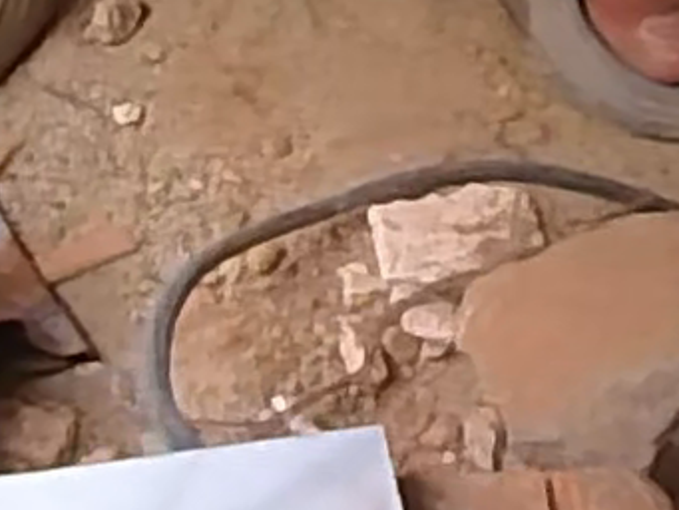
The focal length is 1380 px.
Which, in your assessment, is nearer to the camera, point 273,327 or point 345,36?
point 273,327

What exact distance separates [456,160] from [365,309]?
56 mm

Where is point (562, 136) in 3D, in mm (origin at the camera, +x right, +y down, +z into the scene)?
(67, -36, 418)

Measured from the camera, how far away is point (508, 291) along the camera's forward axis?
14.18 inches

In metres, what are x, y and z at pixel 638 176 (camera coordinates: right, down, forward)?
(0.088, -0.023, 0.409)

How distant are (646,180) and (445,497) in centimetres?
17.3

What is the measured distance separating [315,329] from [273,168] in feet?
0.189

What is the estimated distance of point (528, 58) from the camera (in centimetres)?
43.2

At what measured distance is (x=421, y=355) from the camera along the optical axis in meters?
0.382

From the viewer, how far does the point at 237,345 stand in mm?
382

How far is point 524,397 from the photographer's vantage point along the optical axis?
1.095 feet

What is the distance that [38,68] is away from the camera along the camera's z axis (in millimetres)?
426

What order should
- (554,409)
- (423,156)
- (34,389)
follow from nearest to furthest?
(554,409) → (34,389) → (423,156)

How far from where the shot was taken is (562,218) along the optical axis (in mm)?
399

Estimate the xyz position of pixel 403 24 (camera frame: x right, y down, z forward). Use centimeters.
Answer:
(2.0, -7.4, 44.1)

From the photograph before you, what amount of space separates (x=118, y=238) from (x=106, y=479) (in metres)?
0.159

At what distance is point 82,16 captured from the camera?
436 millimetres

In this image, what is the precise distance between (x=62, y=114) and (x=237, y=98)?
0.178ft

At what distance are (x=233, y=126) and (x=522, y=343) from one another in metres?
0.127

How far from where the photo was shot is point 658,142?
415 millimetres

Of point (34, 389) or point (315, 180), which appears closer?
point (34, 389)

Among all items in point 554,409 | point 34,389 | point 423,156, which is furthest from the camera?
point 423,156

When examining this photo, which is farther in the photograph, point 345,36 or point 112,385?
point 345,36
